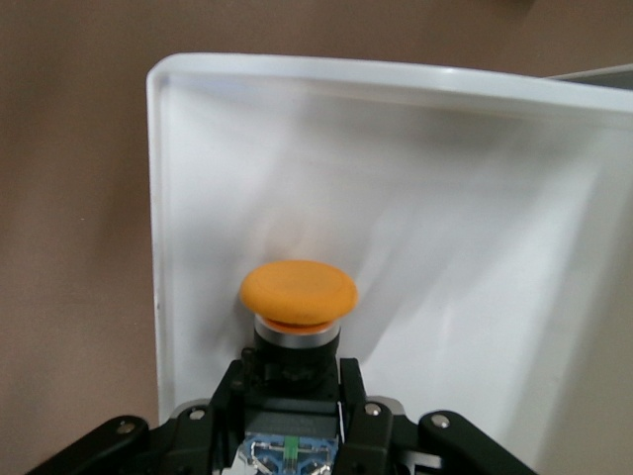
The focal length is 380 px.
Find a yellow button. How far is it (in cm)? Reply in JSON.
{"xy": [291, 292], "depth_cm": 12.2}
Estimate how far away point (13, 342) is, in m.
0.358
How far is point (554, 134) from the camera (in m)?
0.137
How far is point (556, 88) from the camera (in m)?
0.085
